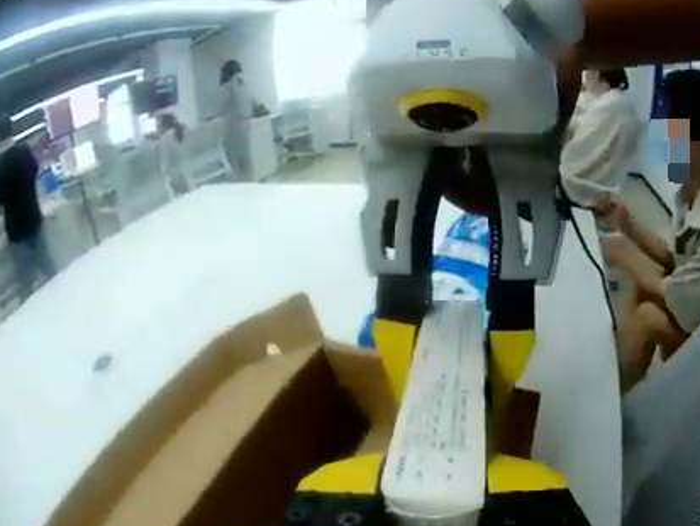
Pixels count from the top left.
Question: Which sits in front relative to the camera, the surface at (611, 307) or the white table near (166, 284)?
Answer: the surface at (611, 307)

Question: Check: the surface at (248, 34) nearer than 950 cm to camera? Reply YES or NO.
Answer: YES

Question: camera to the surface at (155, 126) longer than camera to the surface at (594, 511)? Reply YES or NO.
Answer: YES

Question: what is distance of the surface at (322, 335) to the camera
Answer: approximately 25.7 cm

